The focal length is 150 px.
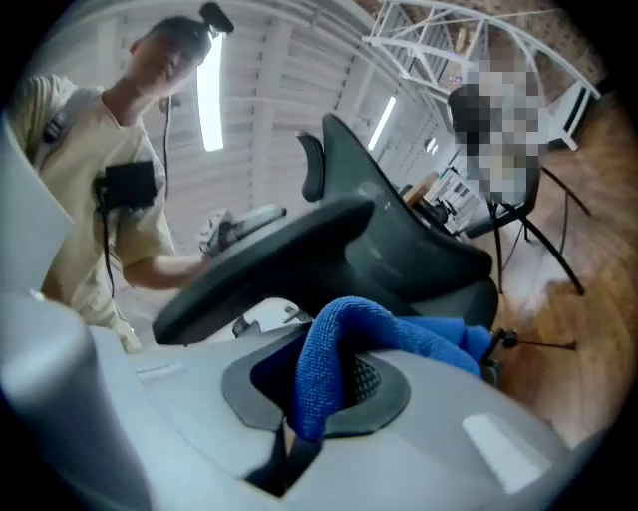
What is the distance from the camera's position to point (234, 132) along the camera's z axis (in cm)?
152.9

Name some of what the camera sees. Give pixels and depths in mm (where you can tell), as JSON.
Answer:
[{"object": "armrest", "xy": [268, 250]}, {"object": "cloth", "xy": [379, 339], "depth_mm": 84}]

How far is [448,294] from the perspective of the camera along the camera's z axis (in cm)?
27.0

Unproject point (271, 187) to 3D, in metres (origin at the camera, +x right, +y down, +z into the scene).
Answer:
(-0.967, -1.263, 2.752)

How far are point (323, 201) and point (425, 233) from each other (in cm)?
51.7

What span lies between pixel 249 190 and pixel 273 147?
857mm

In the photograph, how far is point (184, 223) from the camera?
192.7 centimetres

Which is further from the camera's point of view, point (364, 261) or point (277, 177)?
point (277, 177)

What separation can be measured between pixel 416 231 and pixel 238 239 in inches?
11.96

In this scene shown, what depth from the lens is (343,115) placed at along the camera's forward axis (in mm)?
2130

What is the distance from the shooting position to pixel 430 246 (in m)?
0.25

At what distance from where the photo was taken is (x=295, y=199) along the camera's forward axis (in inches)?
138.91

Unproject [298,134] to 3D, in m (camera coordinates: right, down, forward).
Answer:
(-0.079, -0.417, 0.454)

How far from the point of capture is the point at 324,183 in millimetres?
588

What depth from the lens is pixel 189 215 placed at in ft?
6.28

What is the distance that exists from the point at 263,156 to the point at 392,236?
2.22 meters

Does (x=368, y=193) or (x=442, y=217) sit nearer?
(x=368, y=193)

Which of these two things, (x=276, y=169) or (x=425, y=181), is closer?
(x=425, y=181)
